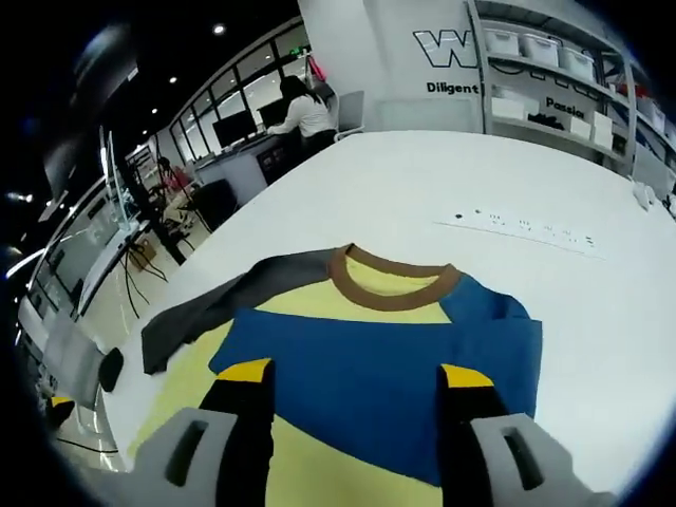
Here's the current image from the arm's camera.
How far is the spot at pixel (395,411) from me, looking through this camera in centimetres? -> about 13.4 centimetres
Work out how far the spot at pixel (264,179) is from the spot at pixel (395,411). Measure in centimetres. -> about 203.9 centimetres
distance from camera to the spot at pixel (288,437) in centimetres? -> about 13.2 centimetres
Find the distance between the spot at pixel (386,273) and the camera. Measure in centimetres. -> about 23.5 centimetres
